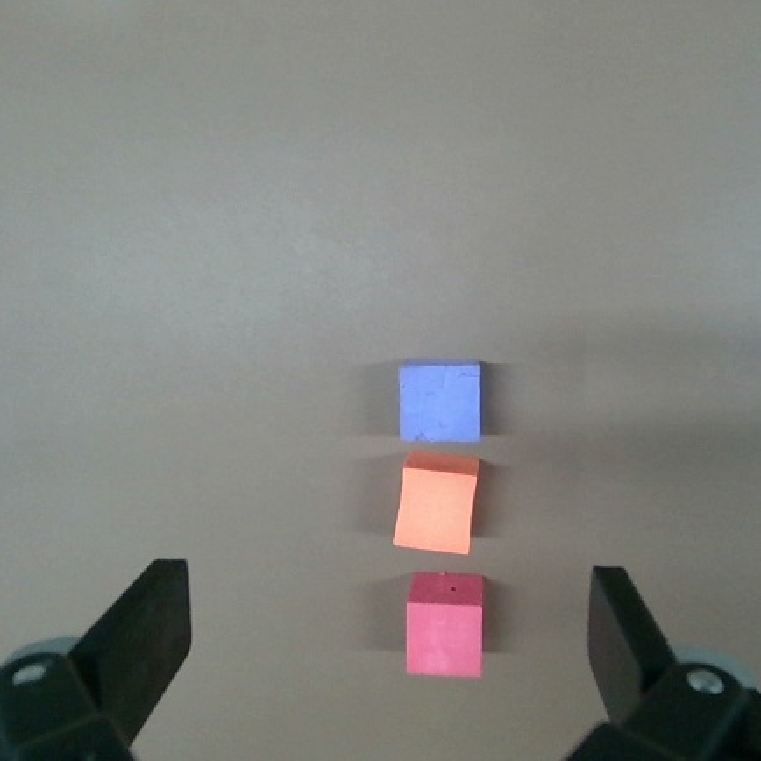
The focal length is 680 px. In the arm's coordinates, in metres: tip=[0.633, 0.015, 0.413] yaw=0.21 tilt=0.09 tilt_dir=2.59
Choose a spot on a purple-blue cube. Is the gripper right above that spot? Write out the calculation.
Purple-blue cube: pixel (440, 391)
Going straight down, the gripper lands at: (452, 417)
Gap right in the image: about -0.009 m
Gap up in the image: about 0.019 m
Image right, in the arm's axes = (cos(yaw), sin(yaw)) = (cos(0.21), sin(0.21)) = (0.978, 0.208)
Image up, in the arm's axes = (-sin(yaw), cos(yaw)) = (-0.208, 0.978)
Move = gap right * image right + gap up * image up = -0.009 * (0.978, 0.208) + 0.019 * (-0.208, 0.978) = (-0.013, 0.017) m
Goal = tip + move = (0.633, 0.015) + (-0.013, 0.017) = (0.620, 0.032) m
Length of the move = sqrt((-0.013)^2 + 0.017^2) = 0.021 m
Lined up (within 0.02 m)? 0.021 >= 0.02, so no
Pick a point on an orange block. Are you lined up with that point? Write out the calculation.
Orange block: pixel (437, 481)
Going straight down, the gripper lands at: (452, 417)
Gap right in the image: about -0.014 m
Gap up in the image: about -0.050 m
Image right, in the arm's axes = (cos(yaw), sin(yaw)) = (cos(0.21), sin(0.21)) = (0.978, 0.208)
Image up, in the arm's axes = (-sin(yaw), cos(yaw)) = (-0.208, 0.978)
Move = gap right * image right + gap up * image up = -0.014 * (0.978, 0.208) + (-0.050) * (-0.208, 0.978) = (-0.003, -0.052) m
Goal = tip + move = (0.633, 0.015) + (-0.003, -0.052) = (0.630, -0.037) m
Length of the move = sqrt((-0.003)^2 + (-0.052)^2) = 0.052 m
Lined up (within 0.02 m)? 0.052 >= 0.02, so no
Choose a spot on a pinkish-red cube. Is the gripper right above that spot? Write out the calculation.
Pinkish-red cube: pixel (446, 602)
Going straight down, the gripper lands at: (452, 417)
Gap right in the image: about -0.009 m
Gap up in the image: about -0.149 m
Image right, in the arm's axes = (cos(yaw), sin(yaw)) = (cos(0.21), sin(0.21)) = (0.978, 0.208)
Image up, in the arm's axes = (-sin(yaw), cos(yaw)) = (-0.208, 0.978)
Move = gap right * image right + gap up * image up = -0.009 * (0.978, 0.208) + (-0.149) * (-0.208, 0.978) = (0.022, -0.148) m
Goal = tip + move = (0.633, 0.015) + (0.022, -0.148) = (0.655, -0.133) m
Length of the move = sqrt(0.022^2 + (-0.148)^2) = 0.150 m
Lined up (within 0.02 m)? 0.150 >= 0.02, so no
